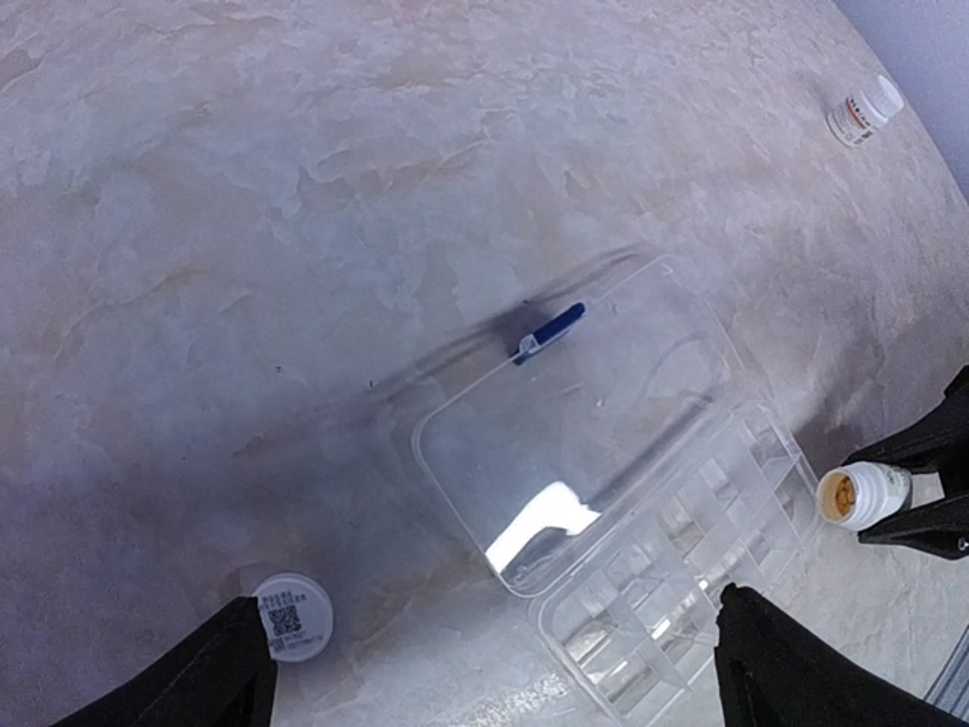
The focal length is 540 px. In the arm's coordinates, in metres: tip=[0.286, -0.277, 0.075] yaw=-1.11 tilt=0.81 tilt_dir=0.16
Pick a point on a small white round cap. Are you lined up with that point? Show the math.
Small white round cap: pixel (294, 605)
Where the gripper would land if lowered vertically: (426, 591)
Error right in the picture: about -0.041 m
Error up in the picture: about -0.003 m
Picture right, in the arm's axes = (cos(yaw), sin(yaw)) = (cos(-1.11), sin(-1.11)) = (0.445, -0.896)
Picture up, in the arm's axes = (-sin(yaw), cos(yaw)) = (0.896, 0.445)
Move = error right * picture right + error up * picture up = -0.041 * (0.445, -0.896) + (-0.003) * (0.896, 0.445) = (-0.021, 0.035) m
Goal = tip + move = (0.286, -0.277) + (-0.021, 0.035) = (0.265, -0.242) m
Length of the move = sqrt((-0.021)^2 + 0.035^2) = 0.041 m
Lined up (within 0.02 m)? 0.041 >= 0.02, so no
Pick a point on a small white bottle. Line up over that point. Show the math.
Small white bottle: pixel (866, 109)
Where the gripper would land if lowered vertically: (426, 591)
Error right in the picture: about 0.297 m
Error up in the picture: about 0.274 m
Picture right, in the arm's axes = (cos(yaw), sin(yaw)) = (cos(-1.11), sin(-1.11)) = (0.445, -0.896)
Picture up, in the arm's axes = (-sin(yaw), cos(yaw)) = (0.896, 0.445)
Move = error right * picture right + error up * picture up = 0.297 * (0.445, -0.896) + 0.274 * (0.896, 0.445) = (0.378, -0.144) m
Goal = tip + move = (0.286, -0.277) + (0.378, -0.144) = (0.664, -0.421) m
Length of the move = sqrt(0.378^2 + (-0.144)^2) = 0.404 m
Lined up already (within 0.02 m)? 0.404 >= 0.02, so no
